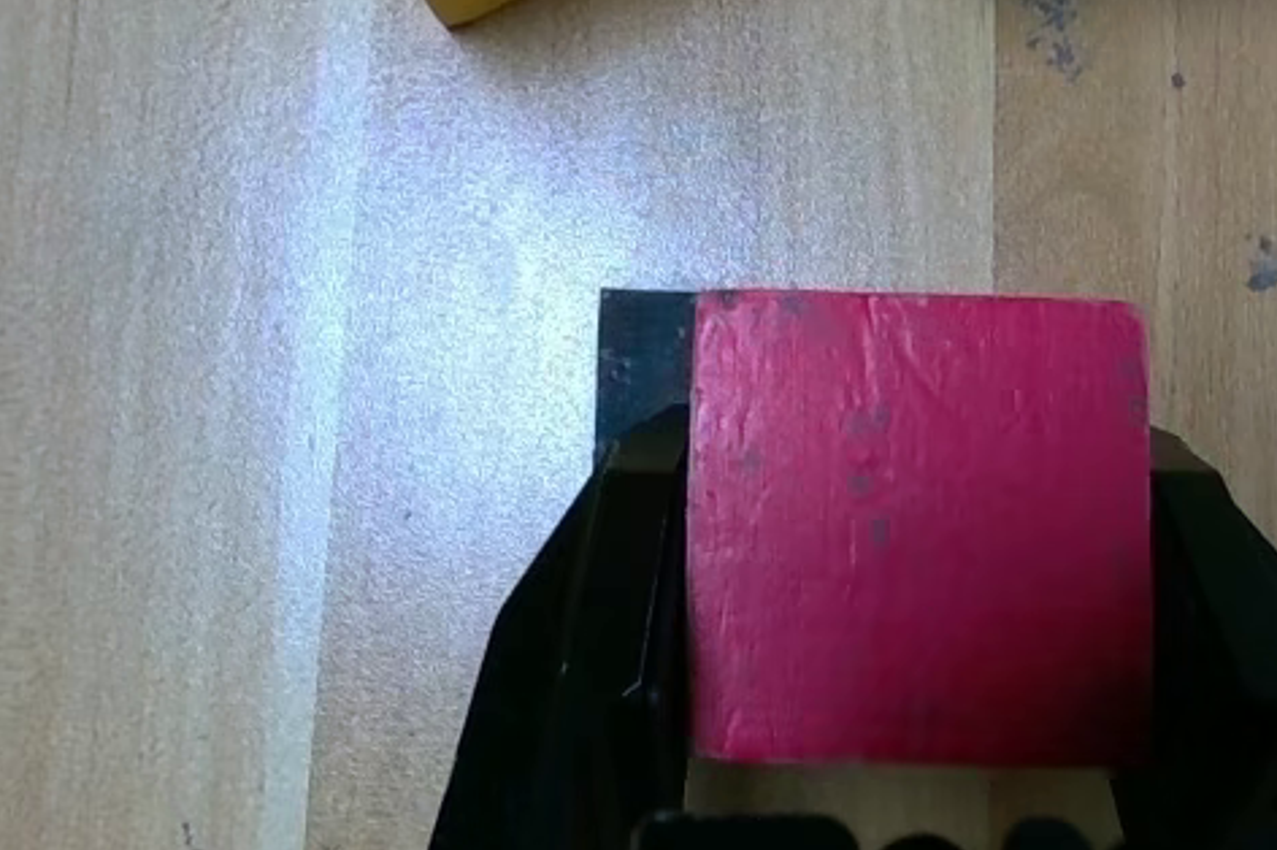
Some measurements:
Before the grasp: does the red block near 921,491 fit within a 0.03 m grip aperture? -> no
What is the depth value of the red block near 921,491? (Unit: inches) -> I'd estimate 3.7 in.
